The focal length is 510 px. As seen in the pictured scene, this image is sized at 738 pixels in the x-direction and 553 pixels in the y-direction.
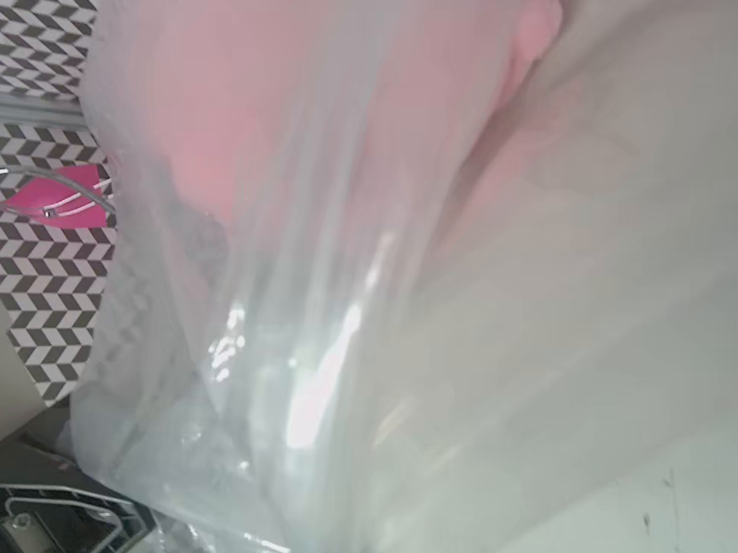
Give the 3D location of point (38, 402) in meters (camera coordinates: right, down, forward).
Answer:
(-0.154, 0.055, 0.213)

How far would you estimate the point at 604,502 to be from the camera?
18.7 centimetres

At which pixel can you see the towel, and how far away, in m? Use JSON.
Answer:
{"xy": [221, 53], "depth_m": 0.209}

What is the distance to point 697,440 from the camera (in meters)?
0.167

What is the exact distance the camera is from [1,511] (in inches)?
7.46

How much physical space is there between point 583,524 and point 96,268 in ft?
2.441

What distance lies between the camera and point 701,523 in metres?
0.163

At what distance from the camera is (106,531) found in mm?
198

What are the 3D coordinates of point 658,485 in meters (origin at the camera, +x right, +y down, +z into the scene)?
(0.086, 0.060, 0.173)

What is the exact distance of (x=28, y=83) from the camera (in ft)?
2.201

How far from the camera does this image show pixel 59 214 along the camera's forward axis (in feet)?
2.187

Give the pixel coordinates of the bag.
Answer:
(338, 365)

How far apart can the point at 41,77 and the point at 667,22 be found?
78.0 centimetres

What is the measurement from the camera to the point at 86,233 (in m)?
0.727

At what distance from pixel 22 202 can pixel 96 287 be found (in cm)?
15.9
